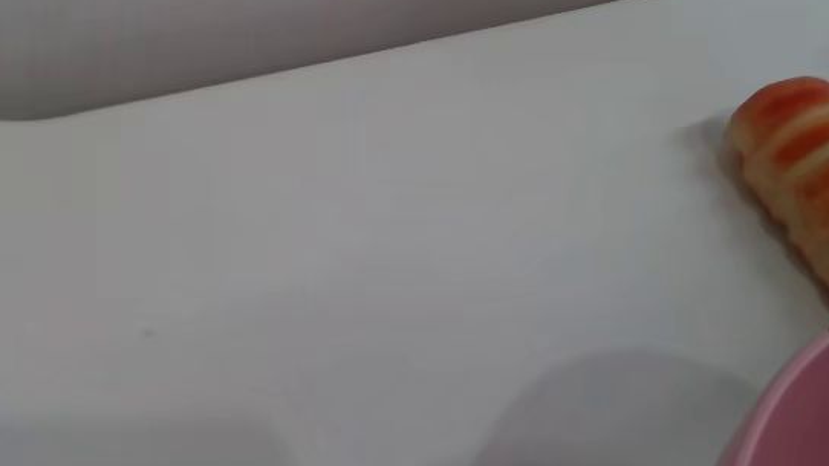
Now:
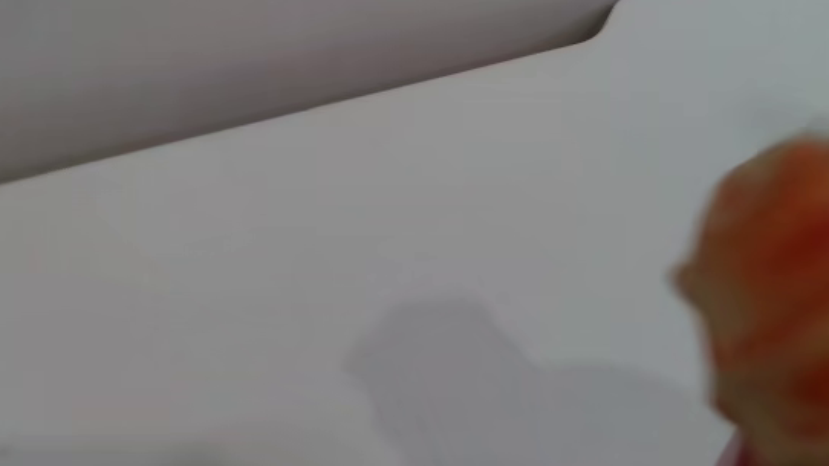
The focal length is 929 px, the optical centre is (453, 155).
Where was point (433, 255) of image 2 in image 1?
[532, 180]
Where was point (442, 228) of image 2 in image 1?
[540, 156]
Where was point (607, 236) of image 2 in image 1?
[697, 169]
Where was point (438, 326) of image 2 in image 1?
[538, 243]
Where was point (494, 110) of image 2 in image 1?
[586, 51]
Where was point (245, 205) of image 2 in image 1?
[357, 128]
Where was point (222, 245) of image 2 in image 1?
[339, 162]
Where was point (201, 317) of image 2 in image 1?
[322, 224]
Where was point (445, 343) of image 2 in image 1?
[546, 258]
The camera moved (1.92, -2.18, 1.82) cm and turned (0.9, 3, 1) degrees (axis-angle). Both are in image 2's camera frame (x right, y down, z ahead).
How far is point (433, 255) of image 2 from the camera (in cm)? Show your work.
In image 1: (532, 180)
Lens distortion: small
Without the rotation = (532, 180) rotated by (-0.9, -3, -1) degrees = (484, 194)
Shift in y = 194 - 255 = -61 px
Pixels from centre = 194 - 155 = 39 px
Depth = (focal length · move down - pixels from centre · move ahead) / shift = (929 · (-2.18) - 39 · 1.82) / (-61) = (-2025.22 - 70.98) / (-61) = -2096.2 / (-61) = 34.4 cm
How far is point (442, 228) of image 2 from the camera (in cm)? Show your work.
In image 1: (540, 156)
Lens distortion: small
Without the rotation = (540, 156) rotated by (-0.9, -3, -1) degrees = (491, 169)
Shift in y = 169 - 228 = -59 px
Pixels from centre = 169 - 155 = 14 px
Depth = (focal length · move down - pixels from centre · move ahead) / shift = (929 · (-2.18) - 14 · 1.82) / (-59) = (-2025.22 - 25.48) / (-59) = -2050.7 / (-59) = 34.8 cm
